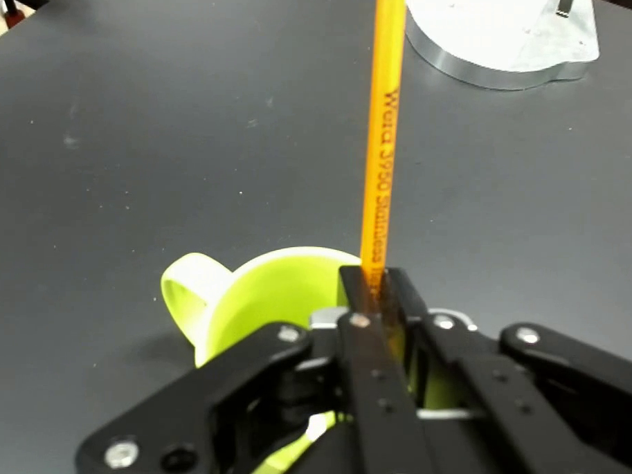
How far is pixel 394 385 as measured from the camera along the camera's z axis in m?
0.096

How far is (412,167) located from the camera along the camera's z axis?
376 mm

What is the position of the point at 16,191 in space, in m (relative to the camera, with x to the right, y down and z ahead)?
(-0.191, -0.029, 0.313)

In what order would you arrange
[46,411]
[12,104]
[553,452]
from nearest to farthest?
[553,452], [46,411], [12,104]

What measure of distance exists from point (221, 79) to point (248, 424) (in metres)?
0.345

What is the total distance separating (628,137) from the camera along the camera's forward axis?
432 millimetres

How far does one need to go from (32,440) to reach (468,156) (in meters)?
0.335

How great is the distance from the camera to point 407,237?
33.9 cm

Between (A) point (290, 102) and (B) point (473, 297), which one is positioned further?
(A) point (290, 102)

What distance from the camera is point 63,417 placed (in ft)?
0.795

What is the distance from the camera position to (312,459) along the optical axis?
0.085m

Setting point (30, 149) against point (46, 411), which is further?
point (30, 149)

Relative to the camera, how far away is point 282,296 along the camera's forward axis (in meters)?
0.216

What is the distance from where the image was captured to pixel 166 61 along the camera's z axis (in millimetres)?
406

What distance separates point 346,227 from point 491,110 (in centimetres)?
18.1

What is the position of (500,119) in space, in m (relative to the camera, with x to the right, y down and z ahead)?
(0.149, -0.095, 0.423)

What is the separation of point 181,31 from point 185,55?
3.3 centimetres

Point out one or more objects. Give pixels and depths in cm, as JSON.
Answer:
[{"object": "tabletop", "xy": [10, 269], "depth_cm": 28.2}, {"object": "metal plate", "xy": [502, 40], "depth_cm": 45.0}]
